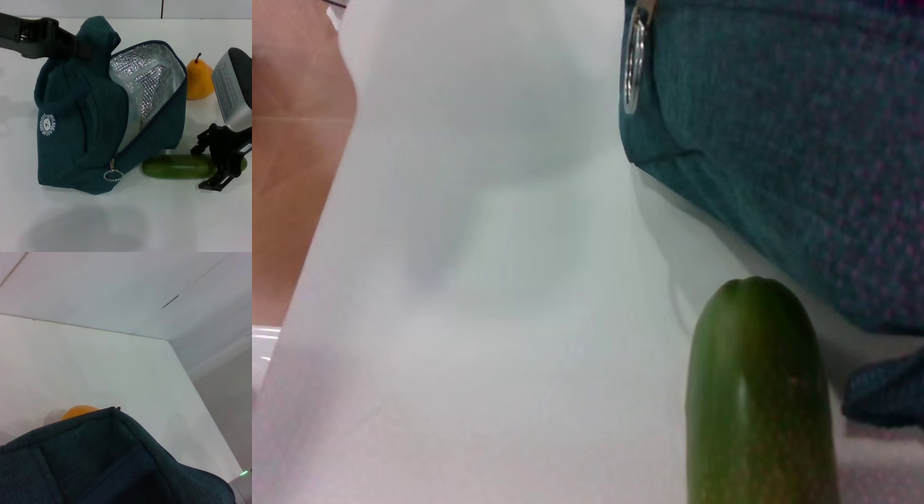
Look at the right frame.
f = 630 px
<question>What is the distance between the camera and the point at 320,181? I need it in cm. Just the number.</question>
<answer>121.4</answer>
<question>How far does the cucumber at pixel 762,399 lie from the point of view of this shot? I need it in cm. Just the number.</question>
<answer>18.5</answer>
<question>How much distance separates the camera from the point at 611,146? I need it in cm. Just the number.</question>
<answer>28.4</answer>
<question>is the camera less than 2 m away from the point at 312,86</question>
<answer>yes</answer>
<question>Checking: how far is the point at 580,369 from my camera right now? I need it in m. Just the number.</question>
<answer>0.238</answer>
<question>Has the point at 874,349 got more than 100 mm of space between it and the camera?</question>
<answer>yes</answer>
